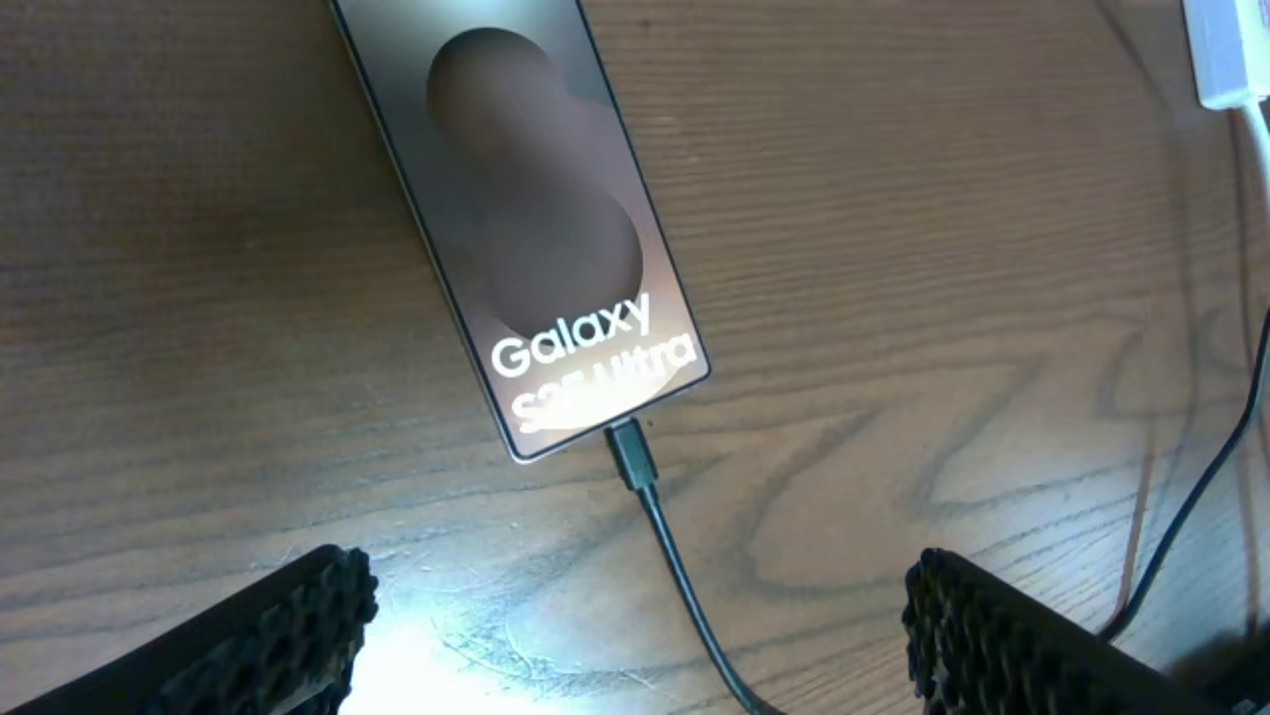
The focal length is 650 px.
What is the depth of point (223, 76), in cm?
18.3
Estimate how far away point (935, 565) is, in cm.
9.1
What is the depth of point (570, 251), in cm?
21.3
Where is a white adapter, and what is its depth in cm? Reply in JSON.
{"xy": [1237, 68], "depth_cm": 36.7}
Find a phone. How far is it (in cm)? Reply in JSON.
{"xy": [483, 72], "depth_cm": 20.4}
